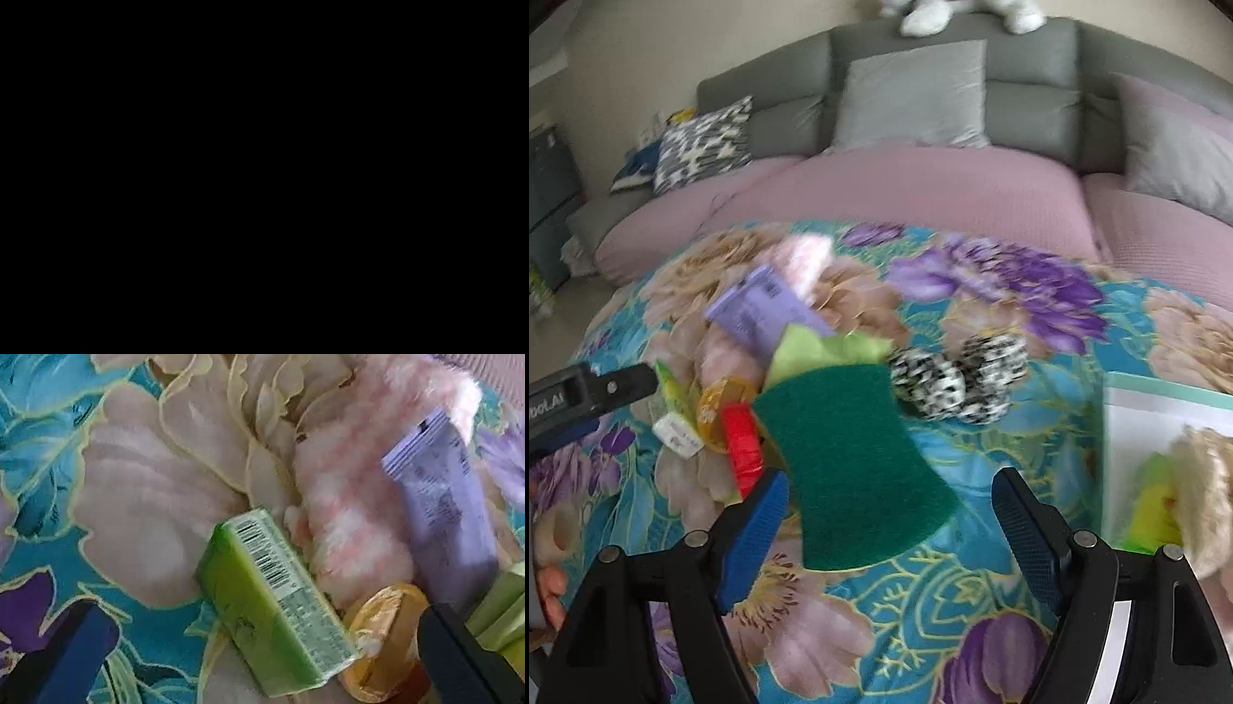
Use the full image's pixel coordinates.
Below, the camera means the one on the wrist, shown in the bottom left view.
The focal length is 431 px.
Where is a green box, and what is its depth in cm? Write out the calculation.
Pixel: (276, 606)
Edges: (221, 523), (320, 687)
Size in pixels = √((320 - 221)² + (687 - 523)²) = 192 px
Real size ≈ 6.4 cm
Distance = focal length × real size / size in pixels = 431 × 6.4 / 192 = 14.4 cm
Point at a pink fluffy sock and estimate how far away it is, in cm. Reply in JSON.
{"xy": [360, 458], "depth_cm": 20.9}
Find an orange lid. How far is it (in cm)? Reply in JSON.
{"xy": [384, 640], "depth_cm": 16.0}
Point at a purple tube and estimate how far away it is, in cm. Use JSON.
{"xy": [443, 507], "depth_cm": 17.6}
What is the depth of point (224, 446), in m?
0.214
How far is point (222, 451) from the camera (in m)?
0.212
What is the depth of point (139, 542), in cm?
17.7
